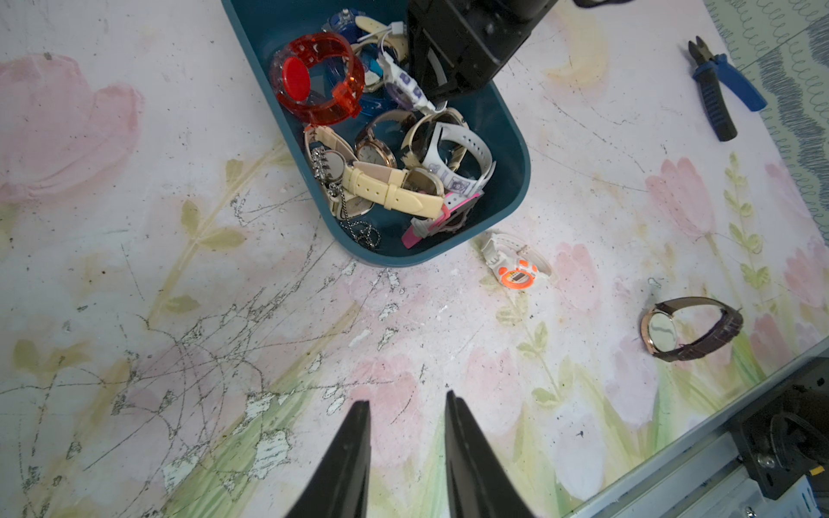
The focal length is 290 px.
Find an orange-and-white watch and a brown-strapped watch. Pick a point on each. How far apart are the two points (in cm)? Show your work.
Orange-and-white watch: pixel (516, 263), depth ≈ 24.3 cm
Brown-strapped watch: pixel (657, 328), depth ≈ 30.5 cm
Offset in the image plane ≈ 18.4 cm
Depth offset = 30.5 - 24.3 = 6.2 cm
Total distance = √(offset in the image plane² + depth offset²) = √(18.4² + 6.2²) = 19.4 cm
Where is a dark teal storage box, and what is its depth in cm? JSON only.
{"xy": [269, 22], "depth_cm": 24.0}
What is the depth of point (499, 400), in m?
0.243
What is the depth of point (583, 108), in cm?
35.0
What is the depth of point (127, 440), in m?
0.177
